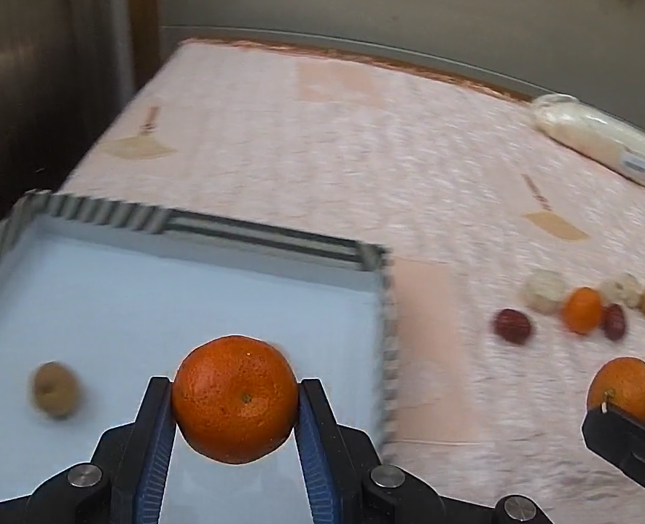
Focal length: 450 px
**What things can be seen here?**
Orange citrus fruits, black gripper parts, a striped-rim container, small tan, pale, dark red and orange items, a pale wrapped package and a pink patterned covering.

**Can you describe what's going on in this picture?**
A black gripper holds an orange citrus fruit over a shallow white container with a striped rim, which has a small tan round item in it. The container sits on a pale pink patterned surface. To the right are several small round or oval items, another gripper part by a second orange fruit, and a pale wrapped package farther back.

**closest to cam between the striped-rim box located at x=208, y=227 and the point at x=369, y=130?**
The nearer one is the striped-rim box located at x=208, y=227.

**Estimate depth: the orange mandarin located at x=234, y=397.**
The orange mandarin located at x=234, y=397 sits about 4.0 in away.

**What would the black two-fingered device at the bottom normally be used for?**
Gripping and picking up objects.

